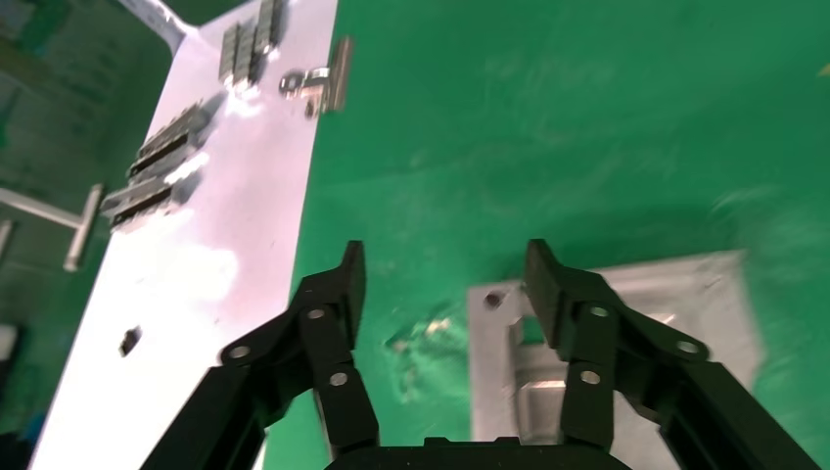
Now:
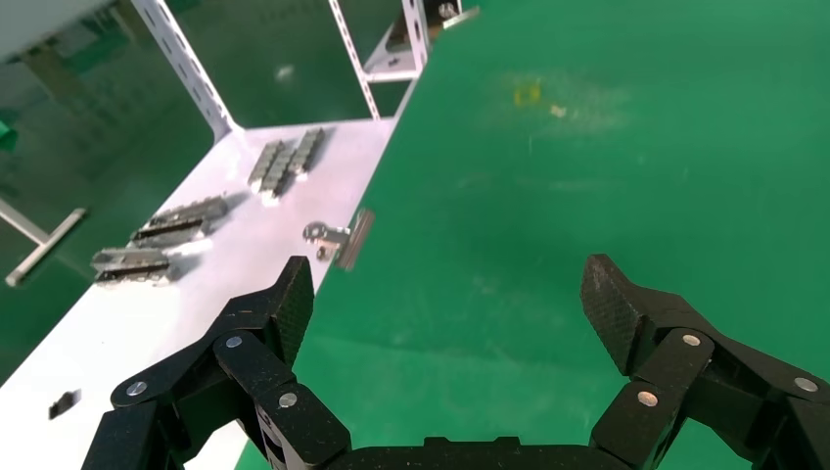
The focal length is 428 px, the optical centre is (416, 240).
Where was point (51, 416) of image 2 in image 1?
[123, 354]
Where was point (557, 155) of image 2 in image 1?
out of view
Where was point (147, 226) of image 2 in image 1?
[138, 160]
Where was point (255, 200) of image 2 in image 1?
[234, 96]
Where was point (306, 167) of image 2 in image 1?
[274, 41]
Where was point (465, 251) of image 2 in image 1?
[468, 38]
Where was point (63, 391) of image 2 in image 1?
[125, 330]
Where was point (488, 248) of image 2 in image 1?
[496, 24]
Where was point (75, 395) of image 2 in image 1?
[136, 332]
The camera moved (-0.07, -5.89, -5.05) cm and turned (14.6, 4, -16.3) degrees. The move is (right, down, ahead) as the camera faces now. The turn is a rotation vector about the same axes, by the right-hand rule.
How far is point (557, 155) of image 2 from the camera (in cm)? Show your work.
Same point in image 1: out of view, so can't triangulate
Depth by eye ≈ 43.6 cm
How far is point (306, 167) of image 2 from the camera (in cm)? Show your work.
Same point in image 1: (274, 41)
Lens distortion: small
With the camera's turn undone = (274, 41) rotated by (-14.6, -4, 16.3) degrees = (298, 125)
Parallax in y = 125 - 167 = -42 px
Pixels from centre = 125 - 240 = -115 px
Depth = (focal length × move down - pixels from centre × move ahead) / parallax = (428 × (-5.89) - (-115) × (-5.05)) / (-42) = (-2520.92 - 580.75) / (-42) = -3101.67 / (-42) = 73.8 cm
